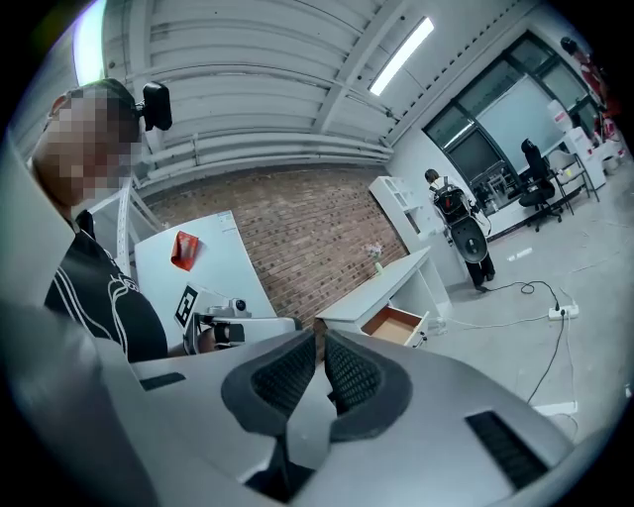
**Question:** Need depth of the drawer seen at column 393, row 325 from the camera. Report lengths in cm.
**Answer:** It's roughly 94.5 cm from the lens.

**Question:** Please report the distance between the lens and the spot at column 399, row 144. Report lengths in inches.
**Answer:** About 105.7 in from the camera.

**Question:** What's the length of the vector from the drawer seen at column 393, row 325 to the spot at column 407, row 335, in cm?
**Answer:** Straight line: 13.2 cm.

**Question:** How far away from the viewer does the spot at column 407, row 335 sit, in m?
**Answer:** I'd say 0.822 m.

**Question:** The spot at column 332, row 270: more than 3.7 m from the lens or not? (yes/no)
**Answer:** No.

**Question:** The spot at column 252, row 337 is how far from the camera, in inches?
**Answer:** The spot at column 252, row 337 sits about 6.0 in away.

